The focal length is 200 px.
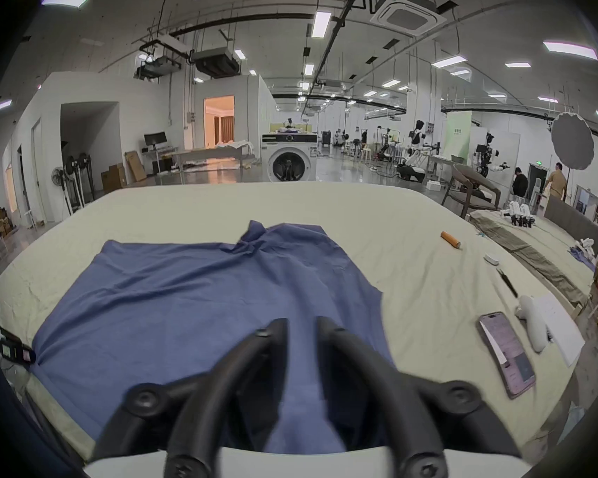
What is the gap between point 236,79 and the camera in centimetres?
509.6

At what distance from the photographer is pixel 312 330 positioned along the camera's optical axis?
0.261 m

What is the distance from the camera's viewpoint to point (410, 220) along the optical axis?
0.606m

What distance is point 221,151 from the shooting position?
72.26 inches

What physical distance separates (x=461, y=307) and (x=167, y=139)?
7.618 m

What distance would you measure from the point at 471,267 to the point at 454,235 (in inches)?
7.62

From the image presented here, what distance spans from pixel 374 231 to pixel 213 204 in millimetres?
574

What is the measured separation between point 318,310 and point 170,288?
26.5 cm

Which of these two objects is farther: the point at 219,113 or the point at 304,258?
the point at 219,113

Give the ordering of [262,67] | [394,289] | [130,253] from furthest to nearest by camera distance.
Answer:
[262,67], [130,253], [394,289]

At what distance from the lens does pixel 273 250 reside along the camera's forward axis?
395 mm

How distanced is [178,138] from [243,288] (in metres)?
7.164

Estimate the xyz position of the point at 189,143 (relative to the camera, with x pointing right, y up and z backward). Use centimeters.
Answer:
(-381.5, 325.7, -570.7)

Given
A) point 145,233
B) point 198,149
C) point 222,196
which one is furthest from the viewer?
point 198,149

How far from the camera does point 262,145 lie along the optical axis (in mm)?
1926

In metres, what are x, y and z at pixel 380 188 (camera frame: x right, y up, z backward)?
(0.436, 0.269, -0.981)

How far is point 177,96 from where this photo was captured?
4.584 m

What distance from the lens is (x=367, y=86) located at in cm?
643.3

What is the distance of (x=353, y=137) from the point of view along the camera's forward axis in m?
7.205

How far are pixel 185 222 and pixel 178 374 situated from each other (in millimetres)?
476

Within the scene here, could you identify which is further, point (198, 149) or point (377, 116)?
point (377, 116)

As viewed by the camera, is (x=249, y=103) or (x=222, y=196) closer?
(x=222, y=196)

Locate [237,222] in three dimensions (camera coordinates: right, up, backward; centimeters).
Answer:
(-17.9, 4.7, -56.2)
